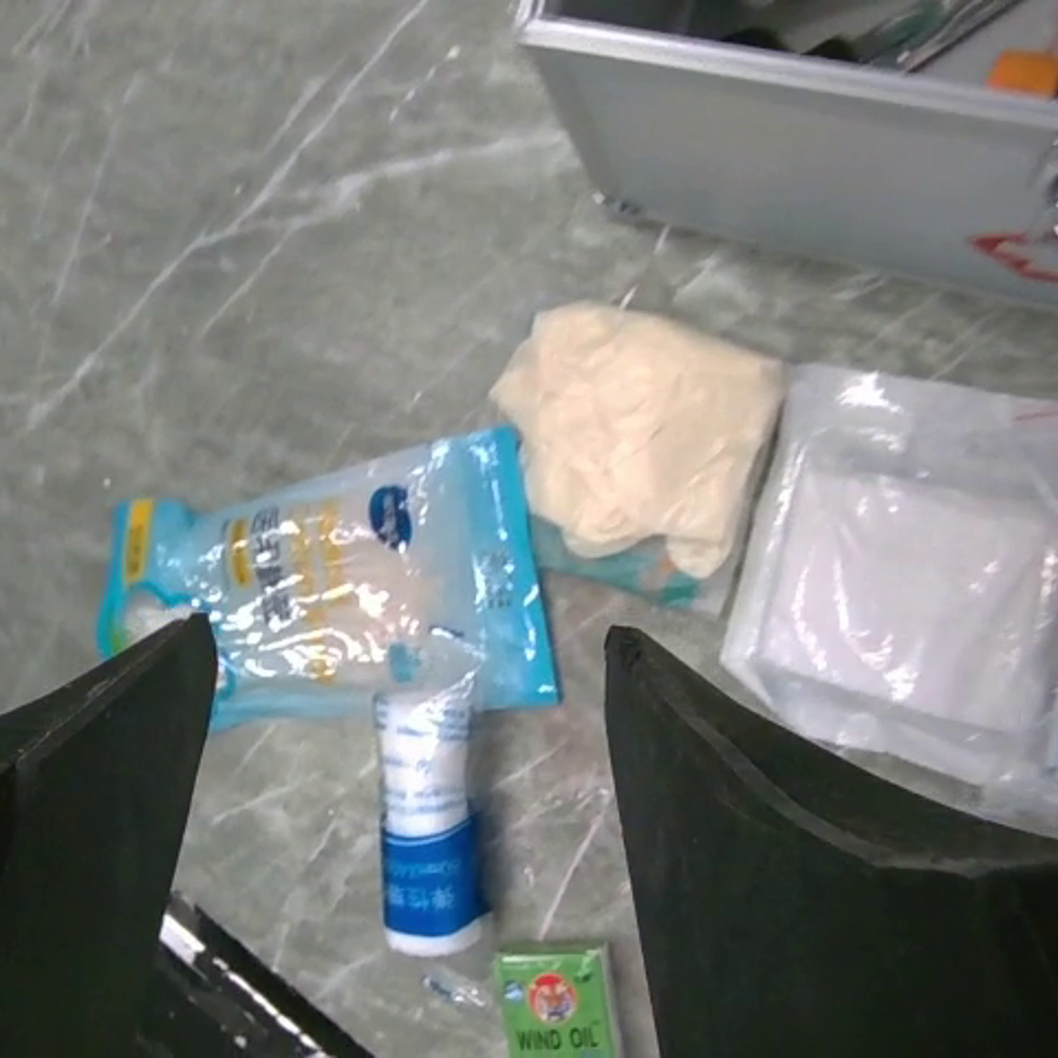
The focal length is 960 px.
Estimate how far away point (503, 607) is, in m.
0.319
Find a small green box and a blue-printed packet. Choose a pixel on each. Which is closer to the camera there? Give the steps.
Small green box: at (554, 975), depth ≈ 29.9 cm
Blue-printed packet: at (353, 571), depth ≈ 33.2 cm
Comparison: 29.9 < 33.2
Answer: small green box
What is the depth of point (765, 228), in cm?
28.2
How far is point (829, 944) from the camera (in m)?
0.063
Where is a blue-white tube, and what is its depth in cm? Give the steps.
Position in the image: (430, 893)
Opposite edges: (422, 691), (437, 955)
Span in pixels = √((437 − 422)² + (955 − 691)²) = 264 px
True span ≈ 8.3 cm
Depth = focal length × true span / span in pixels = 960 × 8.3 / 264 = 30.2 cm
